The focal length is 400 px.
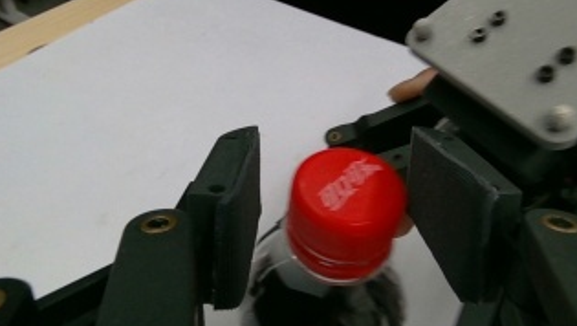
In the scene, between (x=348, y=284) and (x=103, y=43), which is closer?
(x=348, y=284)

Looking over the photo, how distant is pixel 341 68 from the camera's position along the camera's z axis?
1.502ft

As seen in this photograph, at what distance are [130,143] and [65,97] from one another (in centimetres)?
9.1

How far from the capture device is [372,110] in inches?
16.33

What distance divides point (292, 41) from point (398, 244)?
28.8 centimetres

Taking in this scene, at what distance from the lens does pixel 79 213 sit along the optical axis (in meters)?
0.306

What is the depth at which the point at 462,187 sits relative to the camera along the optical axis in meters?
0.078

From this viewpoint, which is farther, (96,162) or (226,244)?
(96,162)

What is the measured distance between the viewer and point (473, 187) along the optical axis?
0.244ft

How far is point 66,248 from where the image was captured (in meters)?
0.287

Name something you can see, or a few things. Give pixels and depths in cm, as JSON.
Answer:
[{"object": "cap", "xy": [345, 211], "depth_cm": 8.9}]

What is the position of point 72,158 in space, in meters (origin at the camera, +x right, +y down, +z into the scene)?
(-0.179, -0.004, 0.339)

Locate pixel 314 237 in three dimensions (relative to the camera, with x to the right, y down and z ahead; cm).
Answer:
(0.6, 1.7, 9.0)

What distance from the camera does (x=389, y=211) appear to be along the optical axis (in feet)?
0.288

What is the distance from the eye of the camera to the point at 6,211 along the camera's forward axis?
0.301 m

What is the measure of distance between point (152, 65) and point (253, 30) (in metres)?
0.134

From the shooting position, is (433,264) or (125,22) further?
(125,22)

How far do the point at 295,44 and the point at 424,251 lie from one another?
29.0 centimetres
